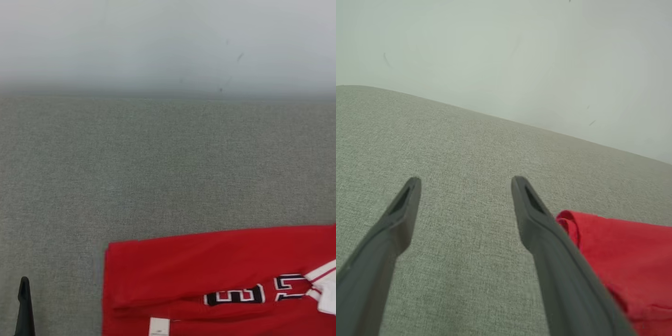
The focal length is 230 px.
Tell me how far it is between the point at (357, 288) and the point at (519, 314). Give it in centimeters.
13.5 cm

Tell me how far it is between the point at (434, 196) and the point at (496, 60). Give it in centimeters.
42.6 cm

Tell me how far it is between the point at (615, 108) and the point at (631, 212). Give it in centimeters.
41.1 cm

